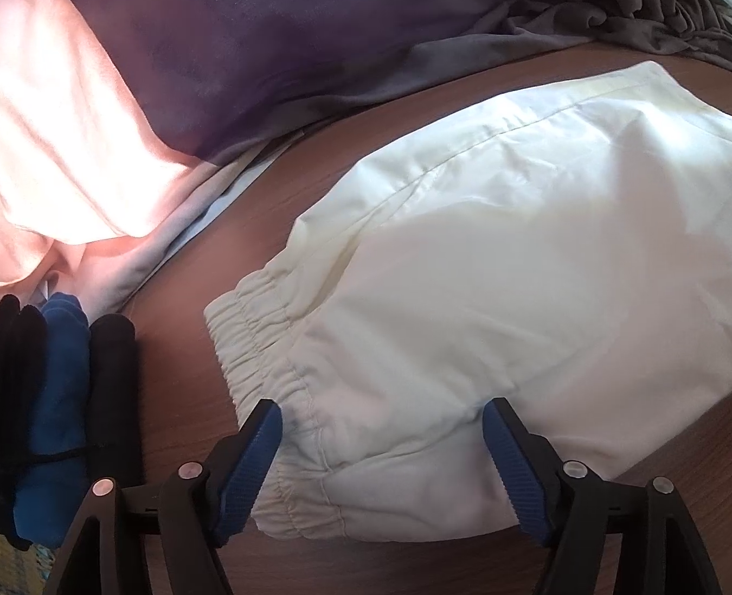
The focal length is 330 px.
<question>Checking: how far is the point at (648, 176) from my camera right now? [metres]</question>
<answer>Approx. 0.120 m</answer>
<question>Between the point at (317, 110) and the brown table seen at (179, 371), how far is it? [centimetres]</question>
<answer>Approx. 27.7 cm</answer>
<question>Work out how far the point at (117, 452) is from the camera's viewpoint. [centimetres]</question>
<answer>Approx. 16.3 cm</answer>
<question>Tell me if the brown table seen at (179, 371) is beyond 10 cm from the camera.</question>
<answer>Yes</answer>
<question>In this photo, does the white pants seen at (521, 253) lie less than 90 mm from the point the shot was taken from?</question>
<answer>No</answer>
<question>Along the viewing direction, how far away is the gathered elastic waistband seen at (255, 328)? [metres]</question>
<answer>Approx. 0.161 m</answer>
